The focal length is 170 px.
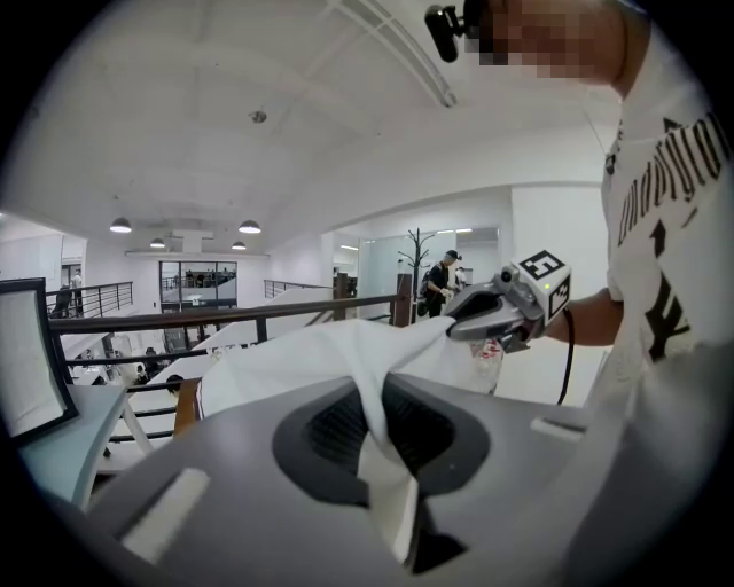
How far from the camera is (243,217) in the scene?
189.36 inches

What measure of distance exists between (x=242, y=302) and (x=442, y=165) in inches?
300.47

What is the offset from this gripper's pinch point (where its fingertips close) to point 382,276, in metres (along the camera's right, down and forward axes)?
(0.336, -0.427, 4.445)

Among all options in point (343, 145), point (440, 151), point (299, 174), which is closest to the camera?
point (440, 151)

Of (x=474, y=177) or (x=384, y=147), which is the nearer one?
(x=474, y=177)

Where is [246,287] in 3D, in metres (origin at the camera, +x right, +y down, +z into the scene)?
(-4.903, -0.146, 5.994)

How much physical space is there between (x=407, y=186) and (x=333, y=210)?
1.582 m

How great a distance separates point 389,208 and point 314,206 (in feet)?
6.776

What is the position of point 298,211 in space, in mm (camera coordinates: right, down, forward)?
(-1803, -2027, 3986)

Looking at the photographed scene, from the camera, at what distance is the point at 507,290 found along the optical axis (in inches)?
8.50

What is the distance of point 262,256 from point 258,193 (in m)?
2.924

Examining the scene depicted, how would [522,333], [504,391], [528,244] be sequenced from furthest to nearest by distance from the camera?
1. [504,391]
2. [528,244]
3. [522,333]

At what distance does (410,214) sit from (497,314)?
4.078 metres

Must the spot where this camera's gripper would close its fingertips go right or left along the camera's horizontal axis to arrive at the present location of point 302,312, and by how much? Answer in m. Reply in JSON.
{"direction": "left", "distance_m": 0.512}

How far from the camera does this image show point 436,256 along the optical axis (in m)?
3.651

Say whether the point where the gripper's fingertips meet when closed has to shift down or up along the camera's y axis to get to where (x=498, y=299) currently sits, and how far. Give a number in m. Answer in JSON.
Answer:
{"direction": "up", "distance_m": 0.040}

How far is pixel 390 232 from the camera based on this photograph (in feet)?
13.888

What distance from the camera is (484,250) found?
4.777 m

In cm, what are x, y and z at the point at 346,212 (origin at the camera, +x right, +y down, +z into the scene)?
(-38.2, -132.2, 274.7)

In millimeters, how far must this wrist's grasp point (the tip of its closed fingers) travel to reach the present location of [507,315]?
195

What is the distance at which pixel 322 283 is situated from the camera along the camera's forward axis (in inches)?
156.24

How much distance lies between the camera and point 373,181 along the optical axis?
2323mm

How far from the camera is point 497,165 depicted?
1226 millimetres

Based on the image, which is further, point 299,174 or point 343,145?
point 299,174

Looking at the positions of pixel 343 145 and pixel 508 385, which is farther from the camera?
pixel 343 145

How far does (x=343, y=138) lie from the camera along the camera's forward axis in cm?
238.7

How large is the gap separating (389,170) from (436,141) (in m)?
0.738
